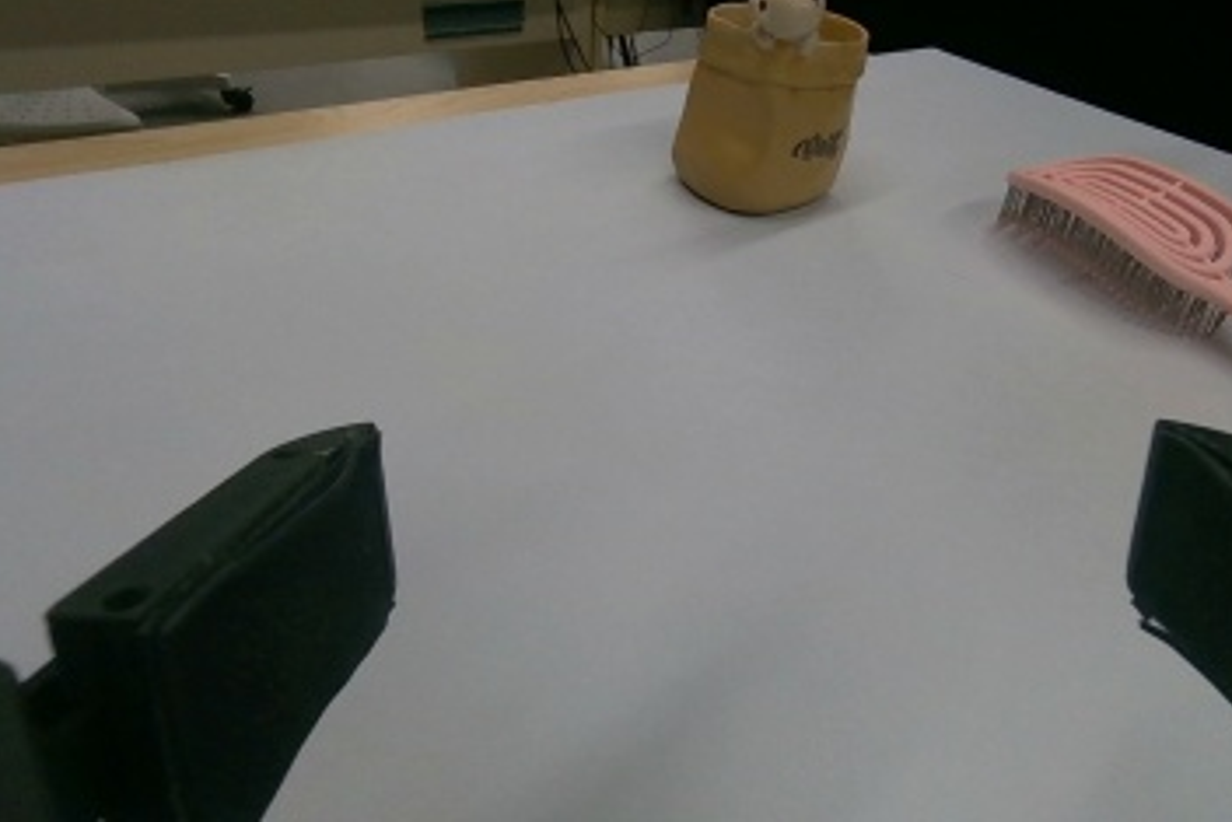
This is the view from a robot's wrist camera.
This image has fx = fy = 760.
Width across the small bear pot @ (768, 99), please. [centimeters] 7.4
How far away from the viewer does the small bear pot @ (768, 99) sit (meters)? 0.325
